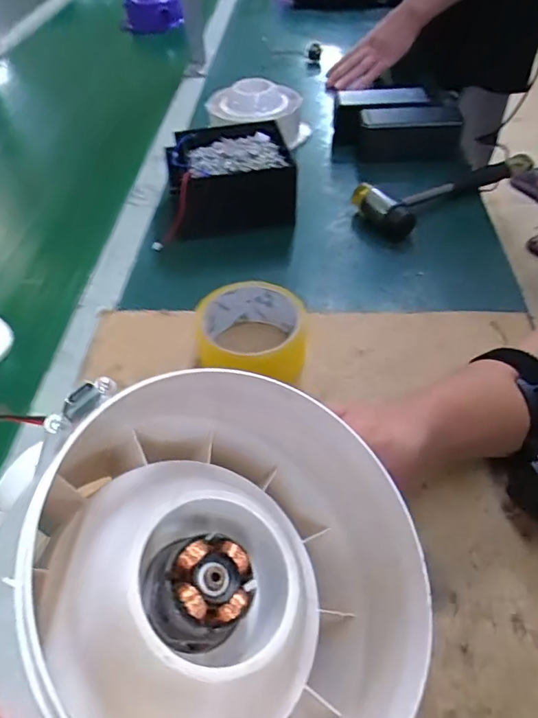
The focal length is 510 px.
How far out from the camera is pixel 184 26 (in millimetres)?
998

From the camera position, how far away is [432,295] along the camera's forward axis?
50.2cm

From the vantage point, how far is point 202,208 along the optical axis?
0.558 metres

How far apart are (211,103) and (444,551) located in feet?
2.129

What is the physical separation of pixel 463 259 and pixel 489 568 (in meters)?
0.325

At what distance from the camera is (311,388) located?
411 mm

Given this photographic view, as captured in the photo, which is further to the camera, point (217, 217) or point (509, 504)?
point (217, 217)

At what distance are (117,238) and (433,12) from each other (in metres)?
0.606

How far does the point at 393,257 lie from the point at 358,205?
0.291 feet

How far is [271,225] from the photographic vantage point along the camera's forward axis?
1.915 ft

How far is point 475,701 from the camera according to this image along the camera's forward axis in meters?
0.269

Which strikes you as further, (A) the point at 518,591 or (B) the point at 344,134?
(B) the point at 344,134

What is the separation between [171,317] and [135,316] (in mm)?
34

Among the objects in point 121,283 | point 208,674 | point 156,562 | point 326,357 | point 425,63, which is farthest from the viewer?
point 425,63

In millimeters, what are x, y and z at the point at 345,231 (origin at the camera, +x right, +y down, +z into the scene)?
(87, -145, 575)

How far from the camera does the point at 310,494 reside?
0.691ft

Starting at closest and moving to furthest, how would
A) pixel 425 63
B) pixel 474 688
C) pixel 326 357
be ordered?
pixel 474 688, pixel 326 357, pixel 425 63

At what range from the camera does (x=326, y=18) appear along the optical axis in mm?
1106

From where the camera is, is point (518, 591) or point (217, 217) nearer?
point (518, 591)

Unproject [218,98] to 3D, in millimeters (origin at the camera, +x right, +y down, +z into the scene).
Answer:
(-71, -364, 707)

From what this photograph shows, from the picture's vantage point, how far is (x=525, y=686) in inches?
10.74

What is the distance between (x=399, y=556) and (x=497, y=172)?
0.590 metres

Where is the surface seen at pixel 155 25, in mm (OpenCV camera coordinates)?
(-265, -779, 1180)
